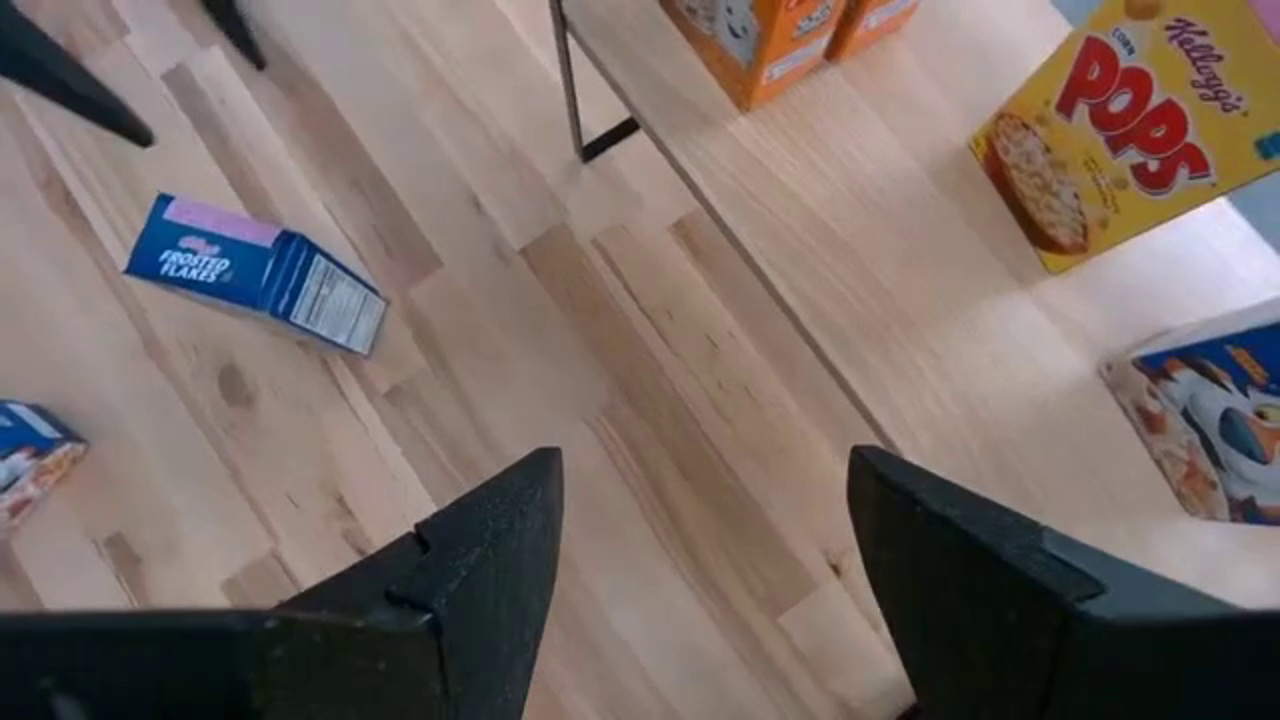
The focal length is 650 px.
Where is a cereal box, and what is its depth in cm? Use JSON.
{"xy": [251, 267], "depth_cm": 29.7}
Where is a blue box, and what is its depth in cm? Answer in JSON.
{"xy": [43, 449], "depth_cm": 37.2}
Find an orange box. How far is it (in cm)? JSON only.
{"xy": [757, 39], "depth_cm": 24.7}
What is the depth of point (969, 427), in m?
0.272
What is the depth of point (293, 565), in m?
0.393
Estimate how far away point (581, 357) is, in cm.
42.2
